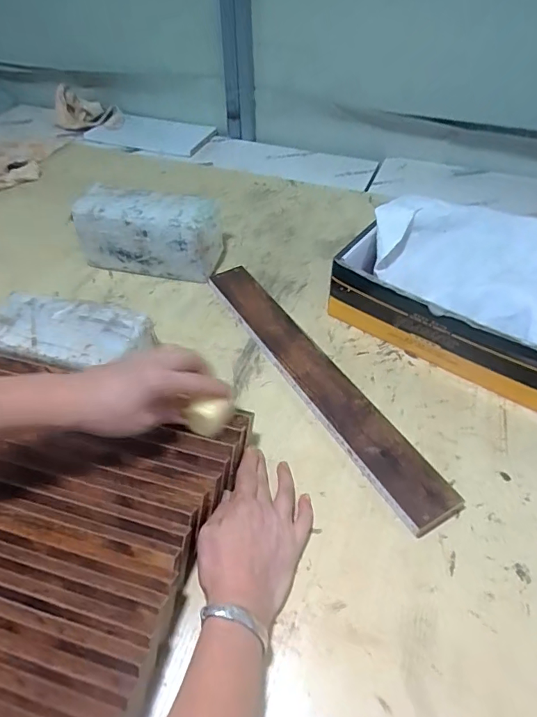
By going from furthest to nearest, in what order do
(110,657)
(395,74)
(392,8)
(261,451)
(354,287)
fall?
1. (395,74)
2. (392,8)
3. (354,287)
4. (261,451)
5. (110,657)

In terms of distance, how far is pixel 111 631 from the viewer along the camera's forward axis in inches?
14.18

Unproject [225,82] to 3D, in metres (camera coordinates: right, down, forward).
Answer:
(-0.091, -0.590, 1.025)

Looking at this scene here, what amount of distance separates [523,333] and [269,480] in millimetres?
327

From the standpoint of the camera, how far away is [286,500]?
476 mm

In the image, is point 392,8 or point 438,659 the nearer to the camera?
point 438,659

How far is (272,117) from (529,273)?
75.5 cm

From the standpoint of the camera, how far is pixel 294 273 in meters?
0.765

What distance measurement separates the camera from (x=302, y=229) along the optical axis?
2.786 ft

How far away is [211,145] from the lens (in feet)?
3.635

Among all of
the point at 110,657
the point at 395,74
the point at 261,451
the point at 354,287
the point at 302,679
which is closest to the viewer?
the point at 110,657

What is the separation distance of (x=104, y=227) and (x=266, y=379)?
1.139 ft

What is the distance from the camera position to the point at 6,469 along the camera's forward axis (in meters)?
0.458

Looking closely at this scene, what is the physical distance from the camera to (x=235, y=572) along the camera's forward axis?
0.391 meters

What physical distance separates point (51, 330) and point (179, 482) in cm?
27.1

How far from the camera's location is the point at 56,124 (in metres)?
1.202

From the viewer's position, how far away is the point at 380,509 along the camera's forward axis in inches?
19.18

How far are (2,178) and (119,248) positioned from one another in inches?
17.10

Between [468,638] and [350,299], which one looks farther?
[350,299]

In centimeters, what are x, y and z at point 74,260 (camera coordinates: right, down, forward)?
(-31.5, -15.9, 78.0)

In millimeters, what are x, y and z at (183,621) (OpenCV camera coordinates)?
(-74, 229, 417)

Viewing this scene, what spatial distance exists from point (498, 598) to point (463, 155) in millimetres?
938

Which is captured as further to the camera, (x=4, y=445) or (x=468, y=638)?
(x=4, y=445)
